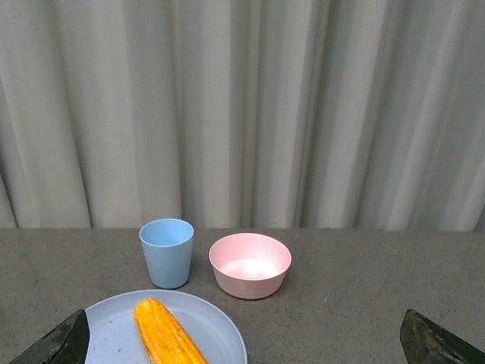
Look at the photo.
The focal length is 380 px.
**Question:** Please estimate the fingertips' distance from the corn located at (176, 355).
A) 20 inches
B) 12 inches
**Answer:** B

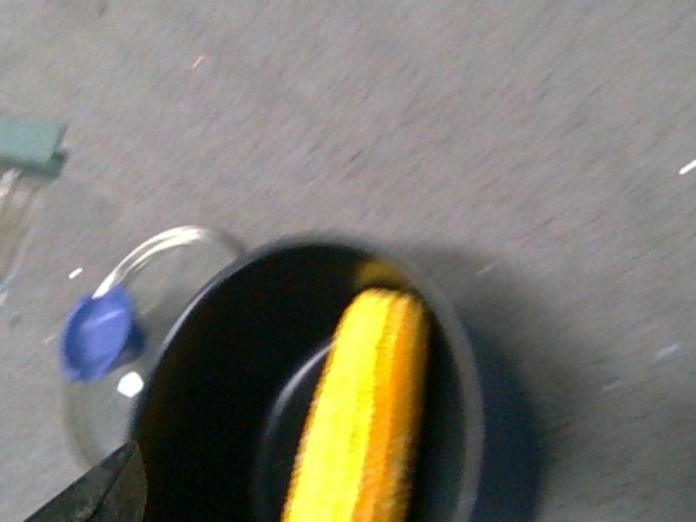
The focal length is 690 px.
**Question:** Please estimate the fingertips' distance from the corn located at (347, 471).
A) 7 inches
B) 2 inches
C) 4 inches
D) 15 inches
**Answer:** A

